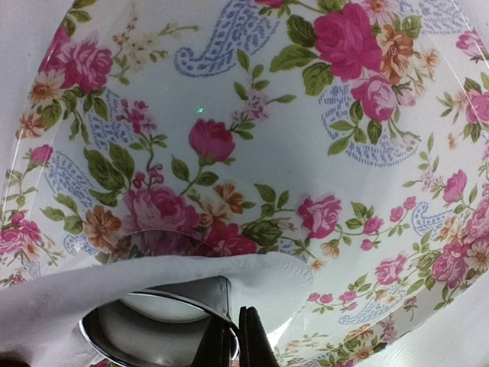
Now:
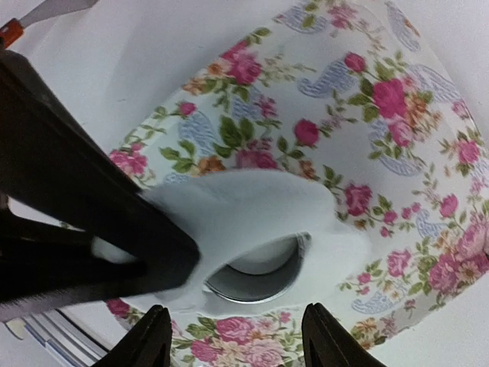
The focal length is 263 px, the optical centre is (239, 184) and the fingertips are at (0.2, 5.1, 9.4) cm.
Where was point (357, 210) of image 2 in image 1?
[322, 231]
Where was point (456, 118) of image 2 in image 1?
[464, 60]
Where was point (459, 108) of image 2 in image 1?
[469, 43]
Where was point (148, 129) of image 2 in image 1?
[15, 198]
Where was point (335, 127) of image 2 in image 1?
[258, 118]
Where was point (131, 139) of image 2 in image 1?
[7, 215]
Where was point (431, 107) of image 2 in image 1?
[421, 44]
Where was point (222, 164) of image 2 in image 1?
[114, 215]
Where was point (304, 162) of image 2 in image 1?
[222, 187]
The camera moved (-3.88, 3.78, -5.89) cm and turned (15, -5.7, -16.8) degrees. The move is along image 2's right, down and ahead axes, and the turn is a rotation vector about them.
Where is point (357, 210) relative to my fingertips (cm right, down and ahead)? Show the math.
Match in image 1: (322, 231)
Lens distortion: small
Corrected for the turn = (322, 231) rotated by (-15, 5.7, 16.8) degrees = (331, 340)
Parallax in y = 340 − 210 = 130 px
Pixels from centre = 340 − 184 = 156 px
Depth = (focal length × move down − pixels from centre × move ahead) ÷ parallax = (263 × 3.78 − 156 × (-5.89)) ÷ 130 = (994.14 − (-918.84)) ÷ 130 = 1912.98 ÷ 130 = 14.7 cm
Right of the camera ≈ 7.1 cm
Down from the camera ≈ 1.6 cm
Offset = (right, down, depth) − fingertips = (7.1, 1.6, 14.7) − (0.2, 5.1, 9.4) = (6.9, -3.5, 5.3) cm
Between the fingers? no
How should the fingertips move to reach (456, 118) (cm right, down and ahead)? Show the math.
Match in image 1: (464, 60)
Lens distortion: too large to triangulate
Depth ≈ 12.0 cm
Right of the camera ≈ 13.4 cm
Down from the camera ≈ -4.0 cm
Offset = (right, down, depth) − fingertips = (13.4, -4.0, 12.0) − (0.2, 5.1, 9.4) = (13.2, -9.1, 2.6) cm
Between the fingers? no
